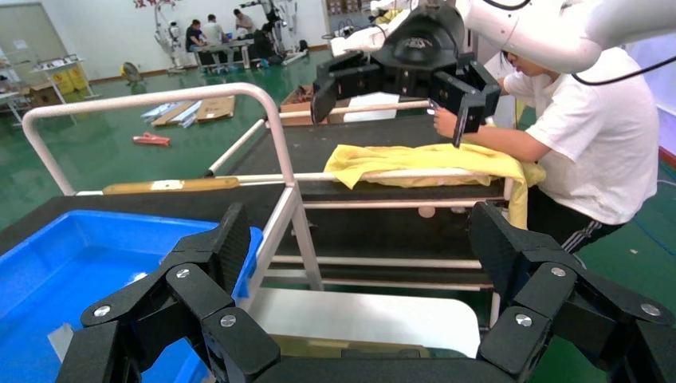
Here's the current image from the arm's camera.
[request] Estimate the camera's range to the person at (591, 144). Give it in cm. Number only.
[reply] 93.6
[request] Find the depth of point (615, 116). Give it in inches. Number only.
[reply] 34.5
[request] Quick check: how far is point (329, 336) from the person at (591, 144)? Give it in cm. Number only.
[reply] 85.6
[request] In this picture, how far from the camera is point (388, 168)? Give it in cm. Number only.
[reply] 115.0
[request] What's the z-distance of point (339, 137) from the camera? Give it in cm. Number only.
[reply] 156.6
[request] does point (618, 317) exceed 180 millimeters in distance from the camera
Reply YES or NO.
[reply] NO
